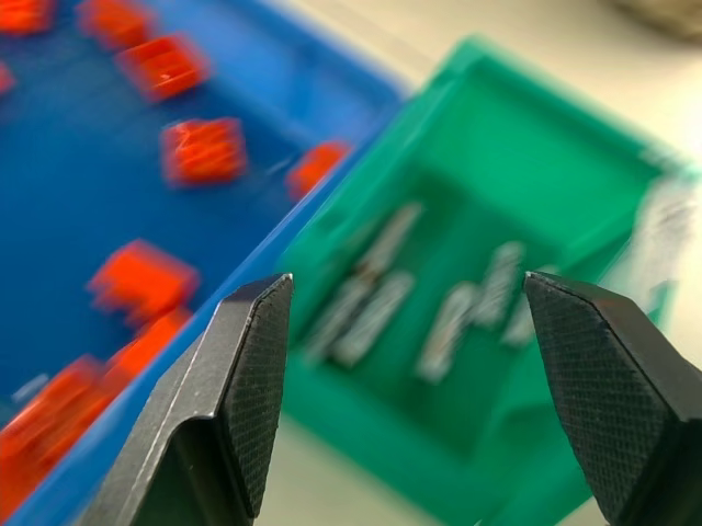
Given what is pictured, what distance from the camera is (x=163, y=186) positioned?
20.9 centimetres

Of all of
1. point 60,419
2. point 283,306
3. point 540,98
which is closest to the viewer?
point 283,306

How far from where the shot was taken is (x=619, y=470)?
0.218ft

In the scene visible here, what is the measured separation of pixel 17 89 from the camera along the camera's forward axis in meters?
0.219

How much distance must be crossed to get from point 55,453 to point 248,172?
143mm

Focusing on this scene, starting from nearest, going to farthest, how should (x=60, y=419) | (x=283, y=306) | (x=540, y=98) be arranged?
1. (x=283, y=306)
2. (x=60, y=419)
3. (x=540, y=98)

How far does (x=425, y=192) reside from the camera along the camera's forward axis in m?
0.229

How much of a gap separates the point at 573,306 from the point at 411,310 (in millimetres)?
130

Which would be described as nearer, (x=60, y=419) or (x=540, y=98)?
(x=60, y=419)

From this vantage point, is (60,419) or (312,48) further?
(312,48)

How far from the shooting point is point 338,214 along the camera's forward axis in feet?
0.471

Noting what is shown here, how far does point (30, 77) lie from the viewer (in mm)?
223

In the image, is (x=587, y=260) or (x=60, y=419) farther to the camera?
(x=587, y=260)

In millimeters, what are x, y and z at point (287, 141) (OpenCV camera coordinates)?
(-31, -65, 232)

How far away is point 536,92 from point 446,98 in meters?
0.037

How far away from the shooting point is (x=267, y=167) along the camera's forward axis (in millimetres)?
224

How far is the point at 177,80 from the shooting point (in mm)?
227

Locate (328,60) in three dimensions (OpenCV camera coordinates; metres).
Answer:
(-0.008, -0.097, 0.208)

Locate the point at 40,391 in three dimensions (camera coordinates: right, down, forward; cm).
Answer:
(-11.5, 4.9, 16.1)

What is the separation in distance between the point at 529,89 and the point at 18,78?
0.825ft

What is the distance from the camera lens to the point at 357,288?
0.199m
